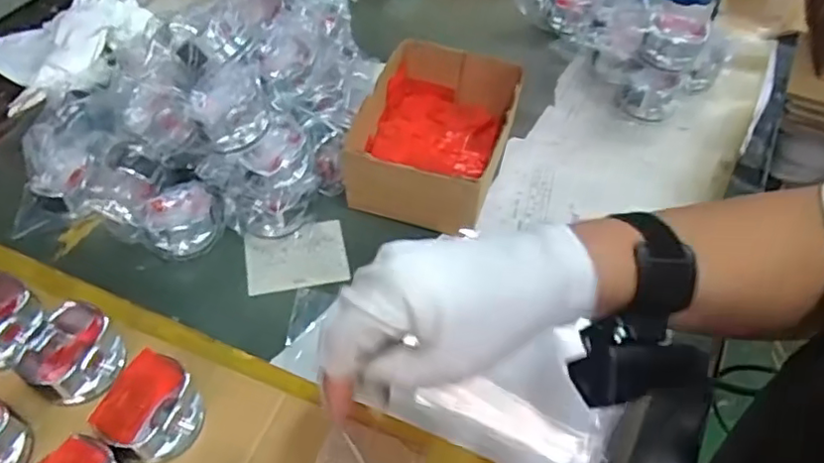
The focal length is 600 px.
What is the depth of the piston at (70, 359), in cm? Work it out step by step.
Edge pixels: (102, 311), (42, 394)
Real span ≈ 8.1 cm
Apparent span = √((102 - 42)² + (394 - 311)²) = 102 px
Depth = focal length × real span / apparent span = 600 × 8.1 / 102 = 47.6 cm
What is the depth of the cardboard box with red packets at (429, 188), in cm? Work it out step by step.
Edge pixels: (452, 48), (404, 223)
Real span ≈ 20.8 cm
Apparent span = √((452 - 404)² + (223 - 48)²) = 181 px
Depth = focal length × real span / apparent span = 600 × 20.8 / 181 = 69.0 cm
